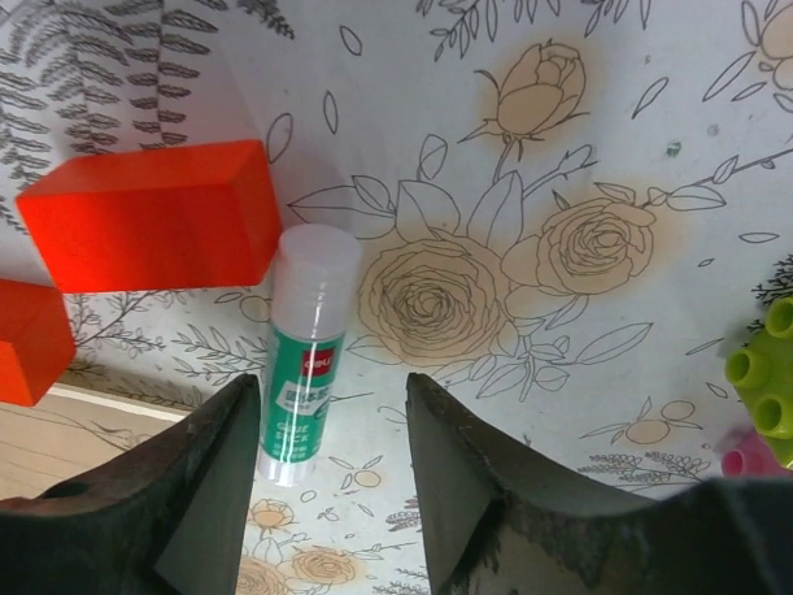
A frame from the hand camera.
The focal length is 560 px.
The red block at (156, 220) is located 6.3 cm from the end effector's fingertips.
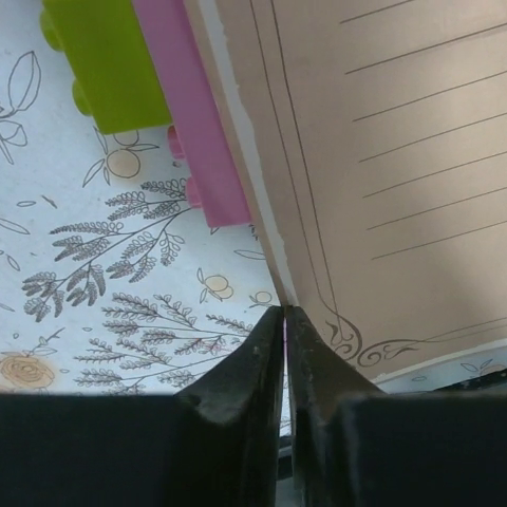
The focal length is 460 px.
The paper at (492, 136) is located 8.5 cm from the end effector's fingertips.
